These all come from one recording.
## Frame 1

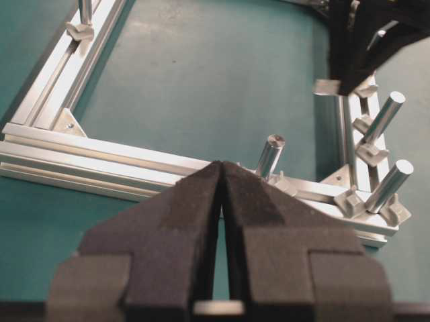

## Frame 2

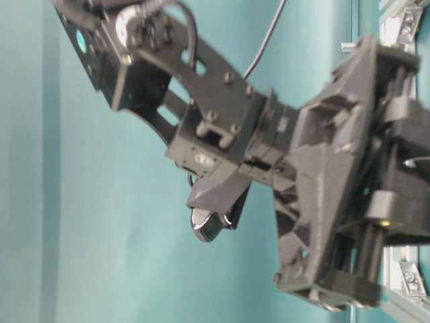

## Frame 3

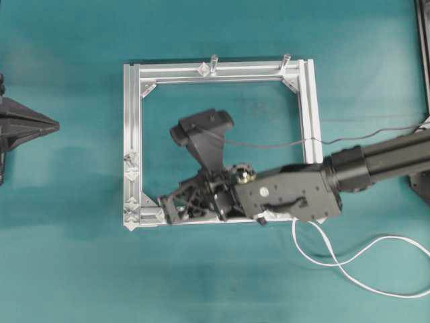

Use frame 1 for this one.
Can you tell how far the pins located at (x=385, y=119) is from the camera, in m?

Around 0.341 m

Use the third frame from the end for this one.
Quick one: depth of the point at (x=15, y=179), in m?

Around 0.321 m

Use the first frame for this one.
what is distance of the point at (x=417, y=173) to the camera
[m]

Around 0.387 m

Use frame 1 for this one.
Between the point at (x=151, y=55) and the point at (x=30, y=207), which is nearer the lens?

The point at (x=30, y=207)

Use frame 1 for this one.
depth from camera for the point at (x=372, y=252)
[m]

Around 0.327 m

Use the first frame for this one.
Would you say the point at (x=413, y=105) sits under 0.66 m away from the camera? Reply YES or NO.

YES

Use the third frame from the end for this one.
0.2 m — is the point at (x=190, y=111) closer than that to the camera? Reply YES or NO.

NO

